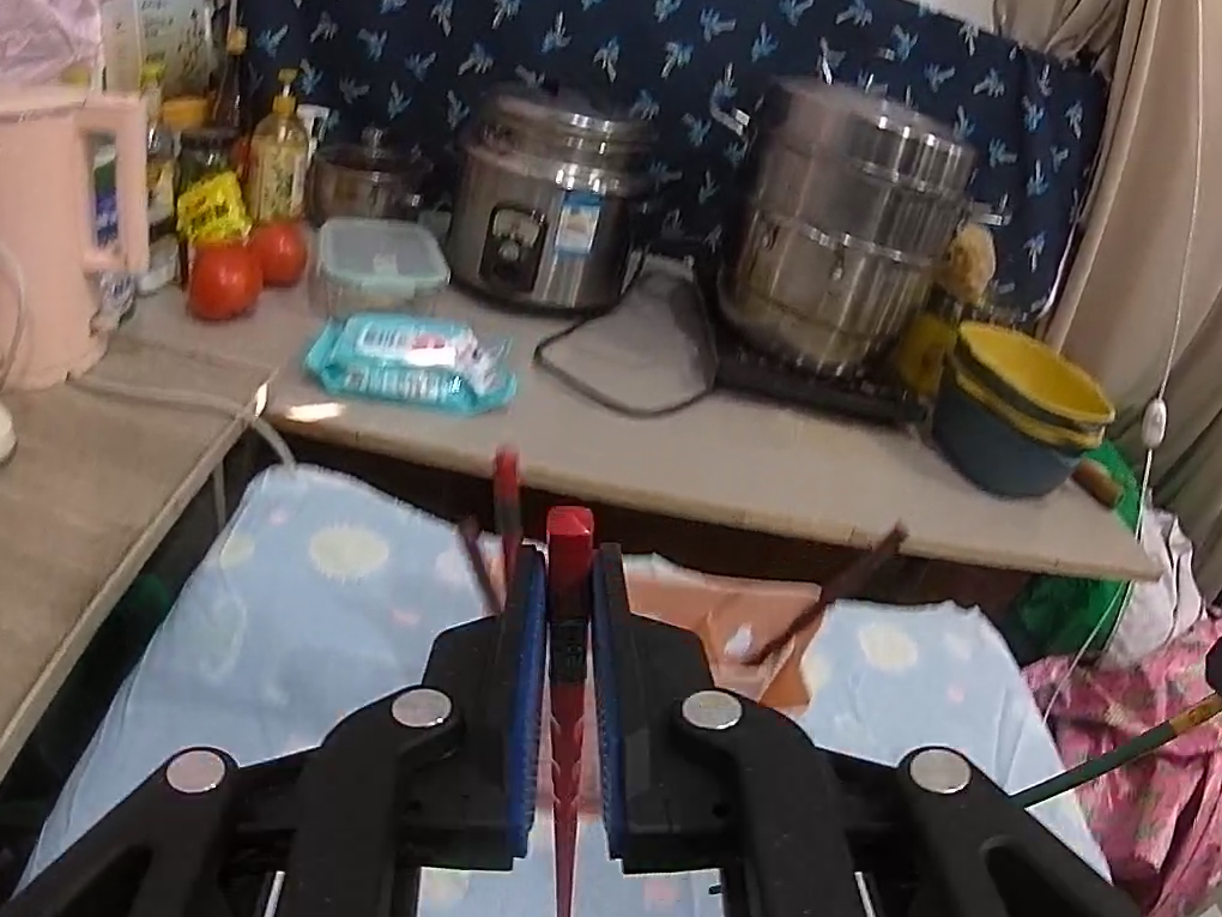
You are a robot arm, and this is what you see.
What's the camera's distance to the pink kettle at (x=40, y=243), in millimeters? Close to 477 mm.
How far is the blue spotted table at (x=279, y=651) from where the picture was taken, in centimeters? Depth: 42.3 cm.
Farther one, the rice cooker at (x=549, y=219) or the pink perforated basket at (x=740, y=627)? My answer is the rice cooker.
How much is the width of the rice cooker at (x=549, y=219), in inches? Approximately 8.6 in.
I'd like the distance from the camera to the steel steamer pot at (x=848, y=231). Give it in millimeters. It's about 755 mm away.
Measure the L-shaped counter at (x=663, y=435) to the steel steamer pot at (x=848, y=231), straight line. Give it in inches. I get 11.9 in.
